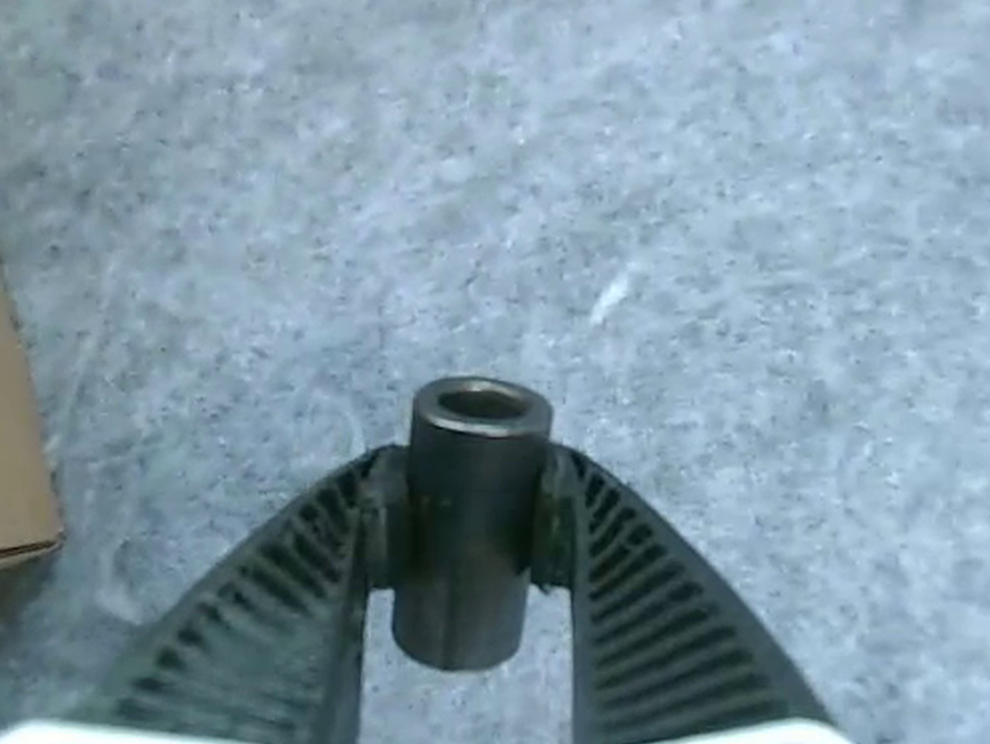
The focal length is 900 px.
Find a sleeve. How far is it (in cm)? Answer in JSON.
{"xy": [463, 572], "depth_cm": 11.7}
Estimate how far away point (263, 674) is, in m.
0.084
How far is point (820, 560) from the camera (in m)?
0.156
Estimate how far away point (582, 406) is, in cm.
16.6
